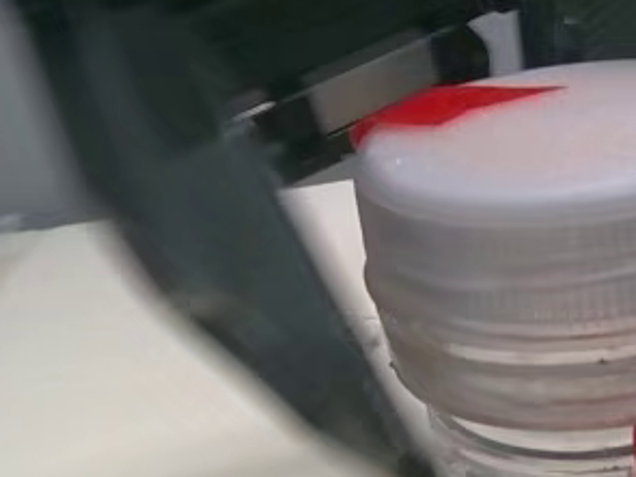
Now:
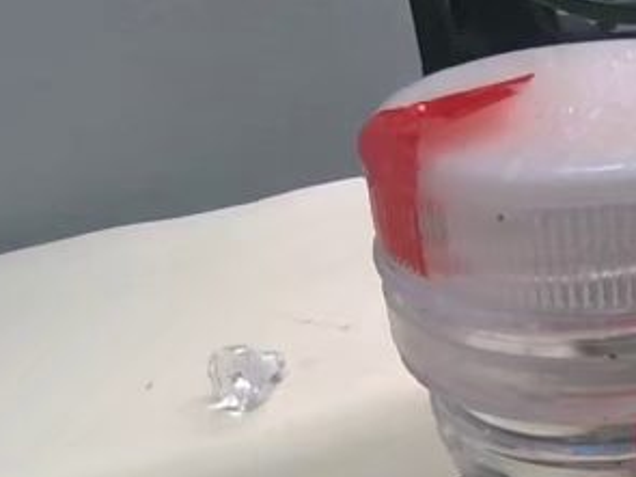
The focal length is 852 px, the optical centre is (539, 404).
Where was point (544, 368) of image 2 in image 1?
moved
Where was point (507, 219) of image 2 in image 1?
moved
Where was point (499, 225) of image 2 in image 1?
moved
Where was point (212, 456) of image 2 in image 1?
hidden
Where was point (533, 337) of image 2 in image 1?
moved
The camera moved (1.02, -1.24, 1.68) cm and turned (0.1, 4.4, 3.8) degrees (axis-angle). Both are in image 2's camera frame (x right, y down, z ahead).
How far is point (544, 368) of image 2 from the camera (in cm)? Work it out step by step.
In image 1: it moved, so can't triangulate
Depth by eye ≈ 6.3 cm
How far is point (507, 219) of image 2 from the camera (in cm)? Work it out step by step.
In image 1: it moved, so can't triangulate
Depth by eye ≈ 5.8 cm
